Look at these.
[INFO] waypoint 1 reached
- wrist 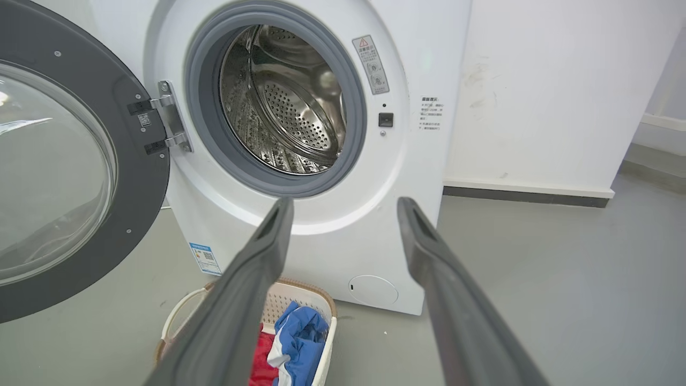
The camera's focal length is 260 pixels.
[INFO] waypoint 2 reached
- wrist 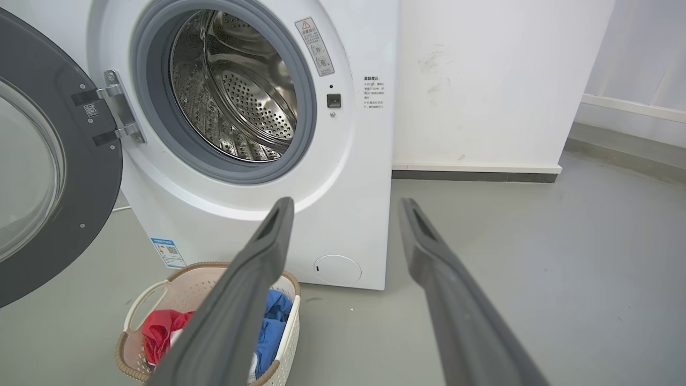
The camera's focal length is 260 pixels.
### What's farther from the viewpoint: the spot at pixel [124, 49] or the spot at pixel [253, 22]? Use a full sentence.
Of the two, the spot at pixel [124, 49] and the spot at pixel [253, 22], the farther is the spot at pixel [124, 49].

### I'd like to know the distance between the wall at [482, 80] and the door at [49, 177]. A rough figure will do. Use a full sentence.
A straight line from the wall at [482, 80] to the door at [49, 177] would be 113 centimetres long.

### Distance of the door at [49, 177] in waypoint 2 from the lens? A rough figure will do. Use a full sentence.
The door at [49, 177] in waypoint 2 lies at roughly 41 centimetres from the camera.

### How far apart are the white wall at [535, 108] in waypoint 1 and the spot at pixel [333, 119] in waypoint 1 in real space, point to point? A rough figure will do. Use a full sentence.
The Euclidean distance from the white wall at [535, 108] in waypoint 1 to the spot at pixel [333, 119] in waypoint 1 measures 66 centimetres.

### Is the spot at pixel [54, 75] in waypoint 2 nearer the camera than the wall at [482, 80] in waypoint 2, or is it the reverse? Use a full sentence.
From the camera's viewpoint, the closer of the spot at pixel [54, 75] in waypoint 2 and the wall at [482, 80] in waypoint 2 is the spot at pixel [54, 75] in waypoint 2.

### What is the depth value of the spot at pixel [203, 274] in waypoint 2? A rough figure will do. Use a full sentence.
The distance from the camera to the spot at pixel [203, 274] in waypoint 2 is 60 centimetres.

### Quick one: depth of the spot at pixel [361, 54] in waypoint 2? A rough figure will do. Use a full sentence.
The range from the camera to the spot at pixel [361, 54] in waypoint 2 is 37 centimetres.

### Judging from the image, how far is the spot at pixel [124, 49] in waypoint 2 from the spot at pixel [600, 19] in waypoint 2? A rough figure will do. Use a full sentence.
The actual distance between the spot at pixel [124, 49] in waypoint 2 and the spot at pixel [600, 19] in waypoint 2 is close to 123 centimetres.

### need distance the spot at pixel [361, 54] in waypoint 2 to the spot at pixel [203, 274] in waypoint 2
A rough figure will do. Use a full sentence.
A straight line from the spot at pixel [361, 54] in waypoint 2 to the spot at pixel [203, 274] in waypoint 2 would be 56 centimetres long.

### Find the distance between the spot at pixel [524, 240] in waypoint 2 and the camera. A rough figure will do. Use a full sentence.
The spot at pixel [524, 240] in waypoint 2 sits 80 centimetres from the camera.

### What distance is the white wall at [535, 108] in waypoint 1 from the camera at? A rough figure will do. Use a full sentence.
The white wall at [535, 108] in waypoint 1 sits 84 centimetres from the camera.

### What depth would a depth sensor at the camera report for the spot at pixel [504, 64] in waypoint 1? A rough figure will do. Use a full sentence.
The camera is separated from the spot at pixel [504, 64] in waypoint 1 by 81 centimetres.

